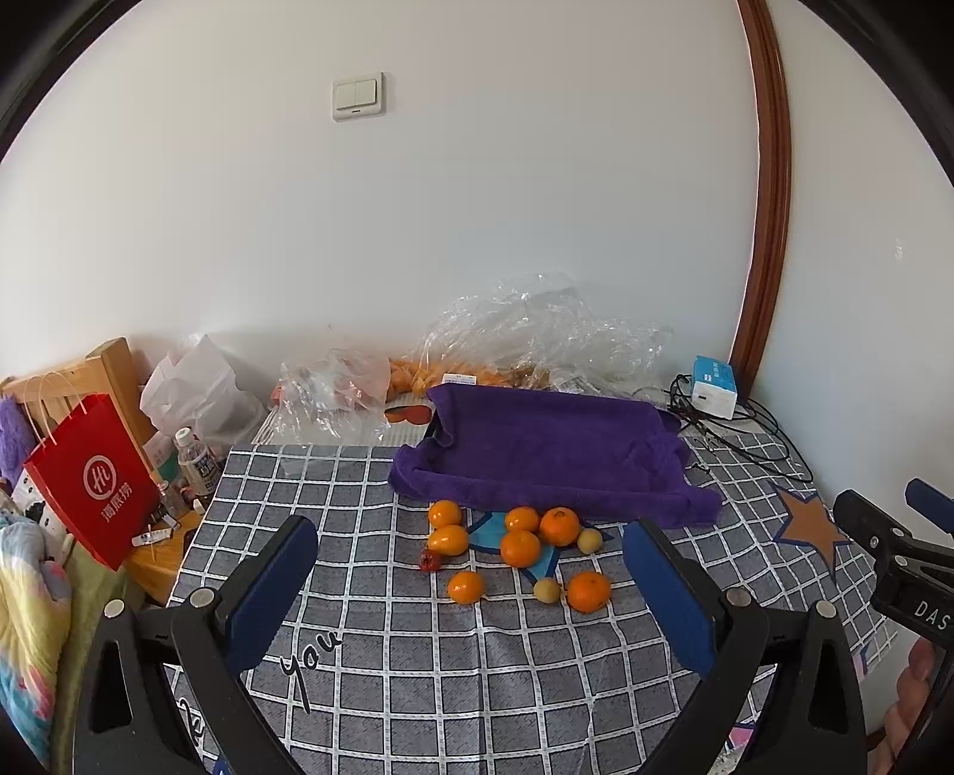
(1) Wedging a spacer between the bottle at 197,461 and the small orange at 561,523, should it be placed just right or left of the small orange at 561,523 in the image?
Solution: left
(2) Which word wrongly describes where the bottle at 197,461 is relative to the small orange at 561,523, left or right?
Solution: right
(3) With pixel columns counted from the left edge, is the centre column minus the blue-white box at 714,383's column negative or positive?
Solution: negative
